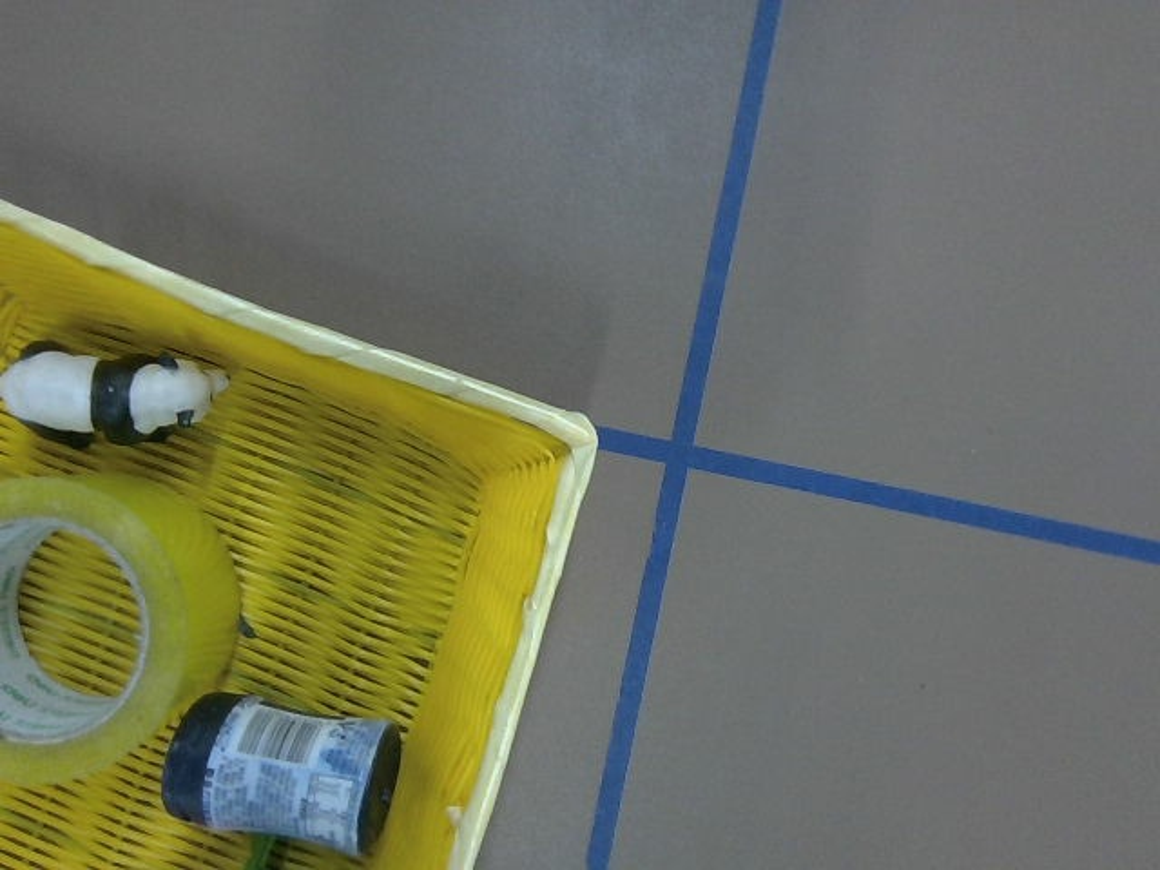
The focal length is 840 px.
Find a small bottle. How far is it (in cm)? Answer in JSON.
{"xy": [251, 765], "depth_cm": 31.0}
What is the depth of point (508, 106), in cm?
37.5
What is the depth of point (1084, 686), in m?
0.37
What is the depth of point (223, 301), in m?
0.29
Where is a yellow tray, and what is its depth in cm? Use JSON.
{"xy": [392, 497], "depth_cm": 35.8}
